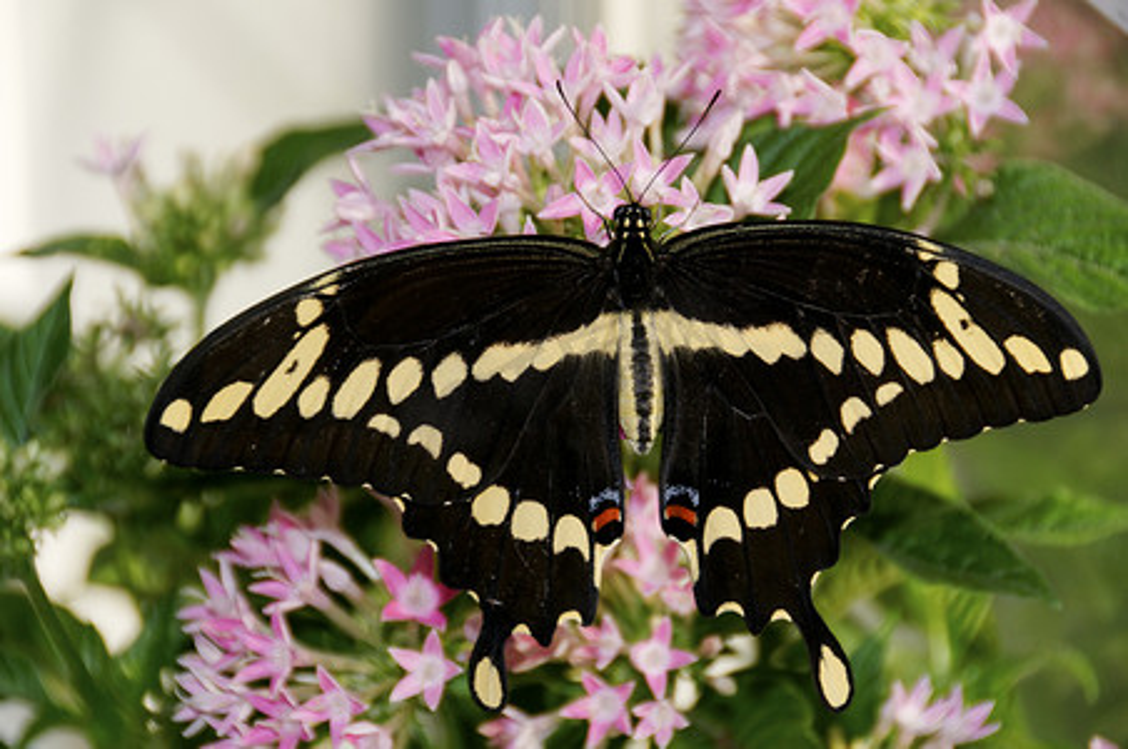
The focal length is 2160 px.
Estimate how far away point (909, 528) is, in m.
0.31
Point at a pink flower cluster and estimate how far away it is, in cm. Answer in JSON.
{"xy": [532, 146], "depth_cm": 30.0}
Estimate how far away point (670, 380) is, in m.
0.29
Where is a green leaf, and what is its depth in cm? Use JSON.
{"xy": [947, 543], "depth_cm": 30.6}
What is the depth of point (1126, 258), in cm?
31.9
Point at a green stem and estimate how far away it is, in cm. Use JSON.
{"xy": [58, 637], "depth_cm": 31.7}
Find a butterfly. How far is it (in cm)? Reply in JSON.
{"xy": [610, 375], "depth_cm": 29.4}
